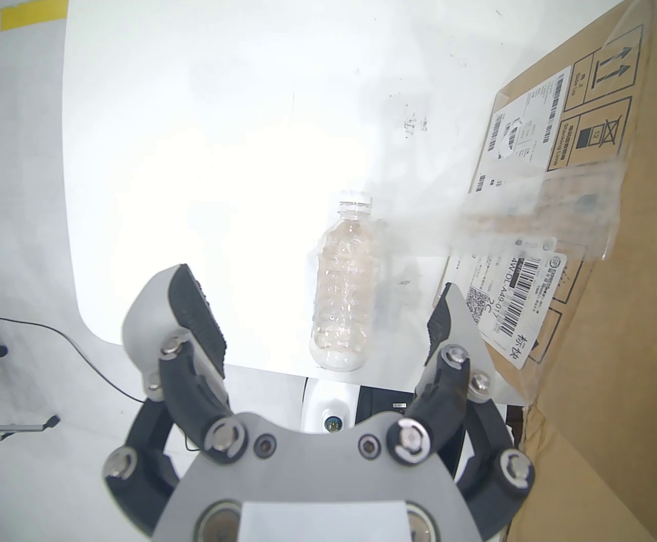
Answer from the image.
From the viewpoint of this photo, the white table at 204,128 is 0.257 m away.
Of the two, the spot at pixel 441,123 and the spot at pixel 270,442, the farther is the spot at pixel 441,123.
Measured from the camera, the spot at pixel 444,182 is 0.254 m away.
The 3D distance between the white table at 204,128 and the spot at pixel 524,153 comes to 0.299 m.
